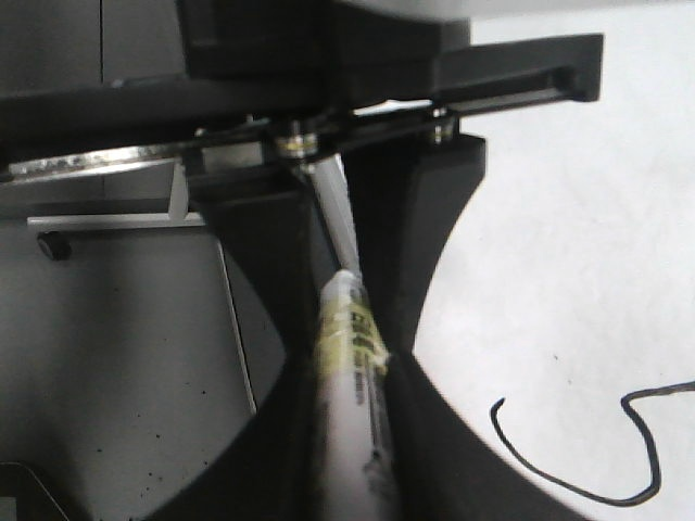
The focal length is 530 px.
Q: Which is the far one, point (223, 309) or point (442, 382)?
[A] point (442, 382)
[B] point (223, 309)
A: B
Q: Which is the far one, point (568, 309) or point (131, 493)?
[A] point (131, 493)
[B] point (568, 309)
A: A
Q: Which is the far one, point (459, 45) or point (211, 450)?
[A] point (211, 450)
[B] point (459, 45)
A: A
Q: Next, the distance between point (442, 382) and point (131, 493).
[A] 1324mm
[B] 921mm
A: B
Q: In this picture, how far from the camera is point (108, 168)?
[A] 71mm
[B] 115mm
A: B
Q: Point (211, 450) and point (108, 168): distance?
[A] 1753mm
[B] 2901mm
[C] 1059mm
A: C
